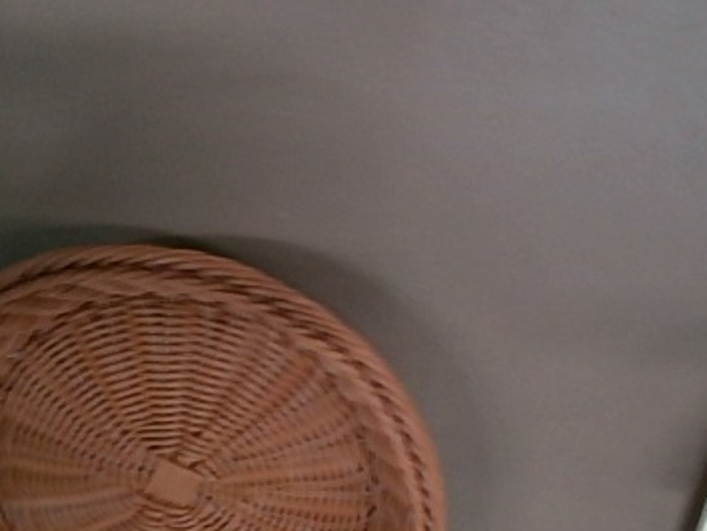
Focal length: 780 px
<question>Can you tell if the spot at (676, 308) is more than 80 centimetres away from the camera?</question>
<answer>No.</answer>
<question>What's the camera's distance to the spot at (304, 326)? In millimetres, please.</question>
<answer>348 millimetres.</answer>
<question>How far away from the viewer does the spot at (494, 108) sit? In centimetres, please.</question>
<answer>37.2 centimetres.</answer>
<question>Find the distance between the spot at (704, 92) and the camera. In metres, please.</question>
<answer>0.366 metres.</answer>
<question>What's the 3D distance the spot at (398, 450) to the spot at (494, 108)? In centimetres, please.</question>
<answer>16.8 centimetres.</answer>
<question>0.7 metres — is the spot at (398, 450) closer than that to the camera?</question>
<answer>Yes.</answer>
